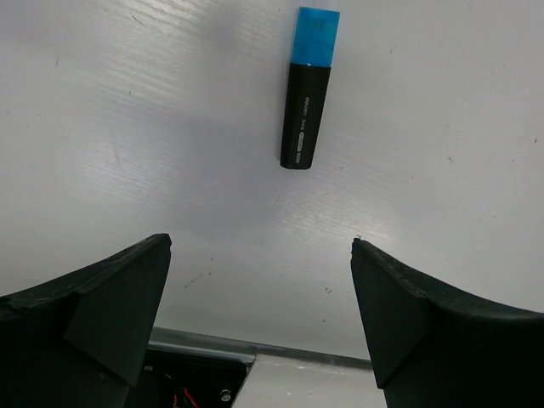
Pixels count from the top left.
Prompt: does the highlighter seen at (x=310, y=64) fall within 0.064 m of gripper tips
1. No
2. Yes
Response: 1

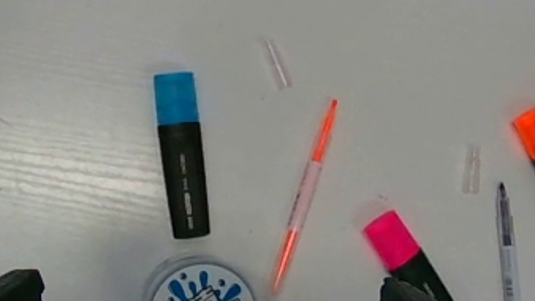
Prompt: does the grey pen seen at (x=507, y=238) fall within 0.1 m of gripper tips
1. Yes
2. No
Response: 2

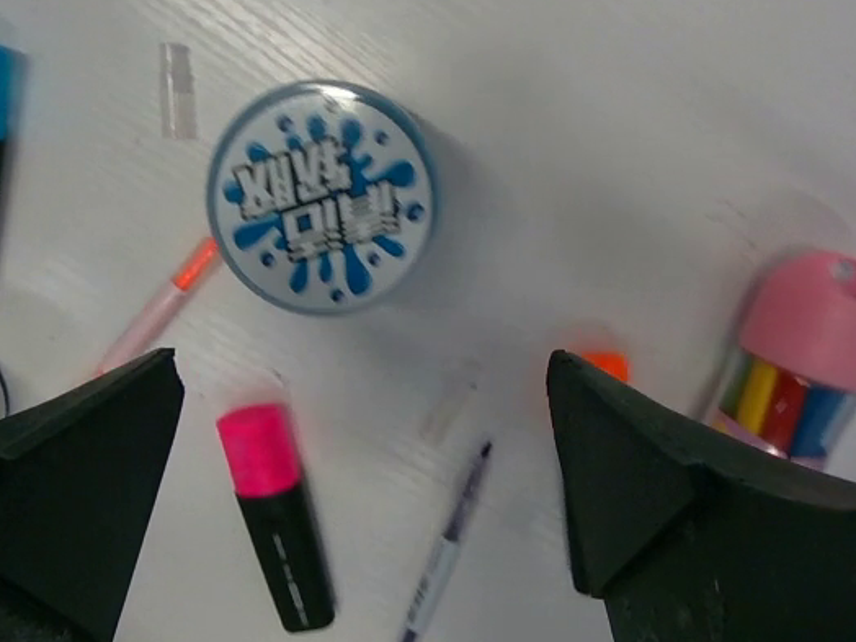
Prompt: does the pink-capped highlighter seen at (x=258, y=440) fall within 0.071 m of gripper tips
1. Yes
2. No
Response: 2

